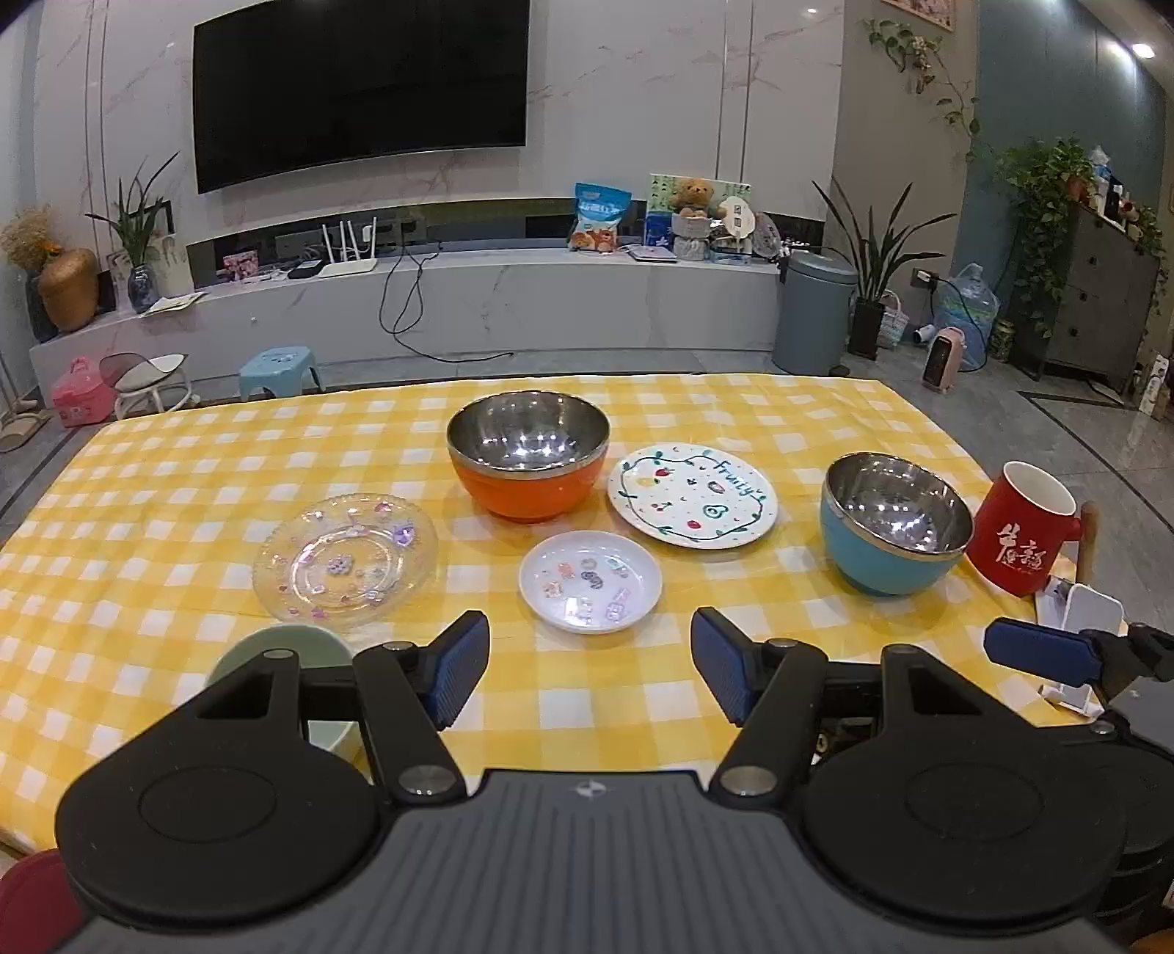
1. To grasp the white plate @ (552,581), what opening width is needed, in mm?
96 mm
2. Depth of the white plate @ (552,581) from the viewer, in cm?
37 cm
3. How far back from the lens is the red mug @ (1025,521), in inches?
13 in
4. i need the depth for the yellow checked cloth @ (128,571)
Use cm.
35 cm
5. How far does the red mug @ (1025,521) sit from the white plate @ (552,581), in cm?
38 cm
